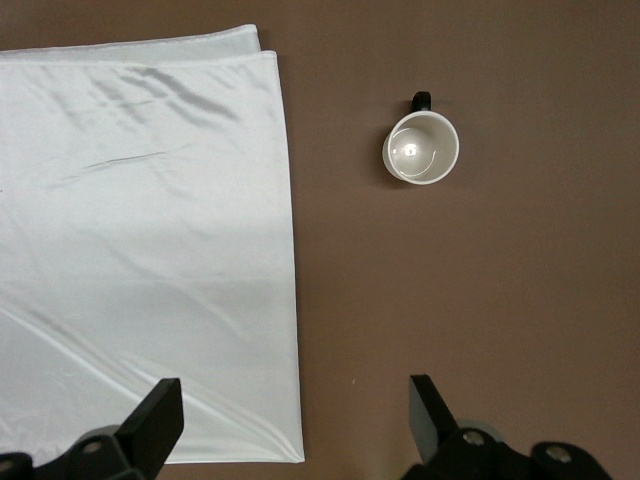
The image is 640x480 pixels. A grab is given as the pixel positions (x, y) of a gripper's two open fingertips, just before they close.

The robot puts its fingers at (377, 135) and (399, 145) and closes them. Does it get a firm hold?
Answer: Yes

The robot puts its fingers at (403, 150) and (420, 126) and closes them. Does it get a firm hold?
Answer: No

